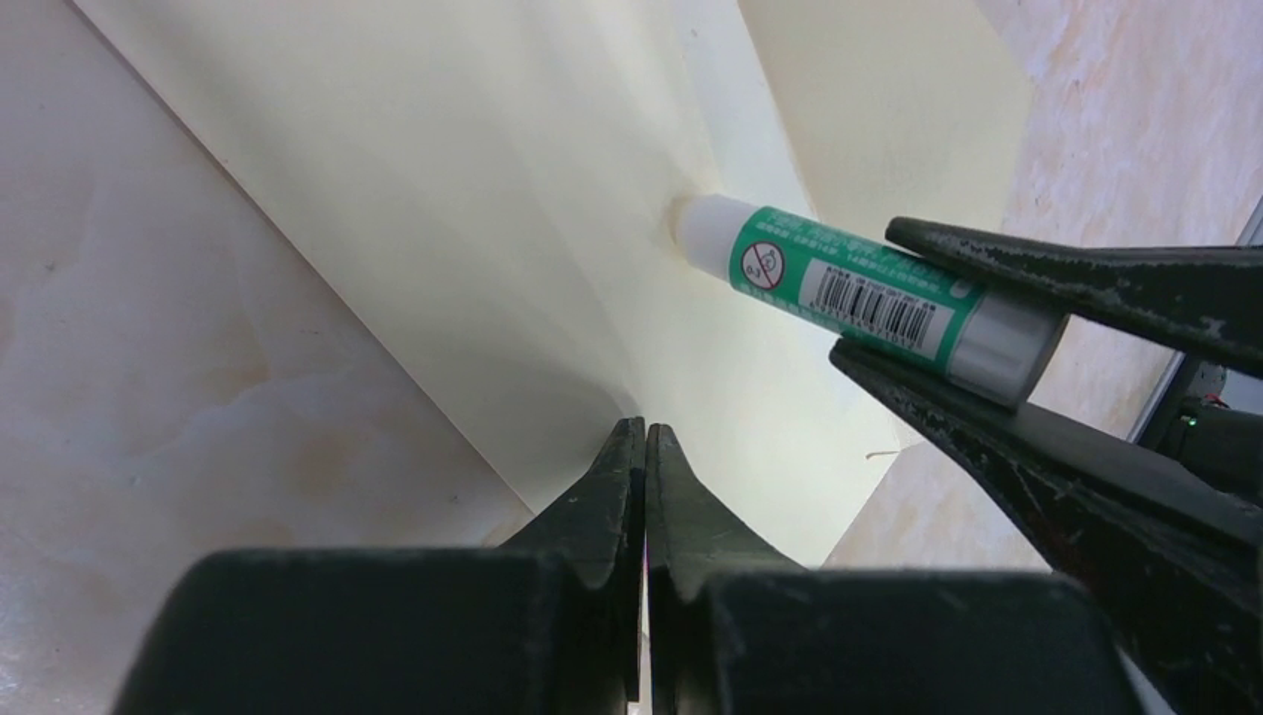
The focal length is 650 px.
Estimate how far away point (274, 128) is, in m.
0.099
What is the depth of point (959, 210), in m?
0.226
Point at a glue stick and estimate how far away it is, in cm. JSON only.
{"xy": [857, 286], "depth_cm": 11.6}
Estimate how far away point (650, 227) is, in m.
0.146
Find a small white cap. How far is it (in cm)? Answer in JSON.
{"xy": [712, 216], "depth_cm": 13.8}
